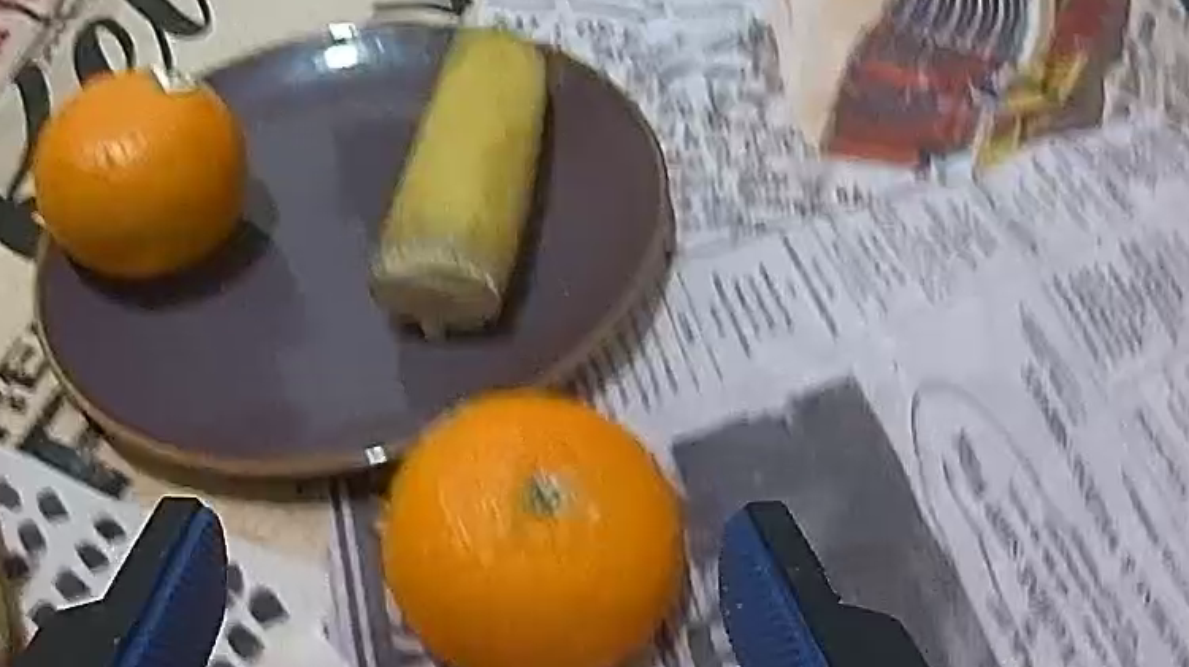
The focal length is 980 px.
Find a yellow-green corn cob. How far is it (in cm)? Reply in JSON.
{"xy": [465, 186], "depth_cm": 26.6}
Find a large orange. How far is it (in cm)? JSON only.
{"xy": [536, 542], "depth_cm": 18.3}
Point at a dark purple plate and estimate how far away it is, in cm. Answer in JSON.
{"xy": [306, 344], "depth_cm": 27.5}
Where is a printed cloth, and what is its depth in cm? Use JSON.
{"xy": [1051, 312], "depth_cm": 24.6}
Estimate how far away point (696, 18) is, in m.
0.378
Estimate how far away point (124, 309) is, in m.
0.286
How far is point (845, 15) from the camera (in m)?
0.353
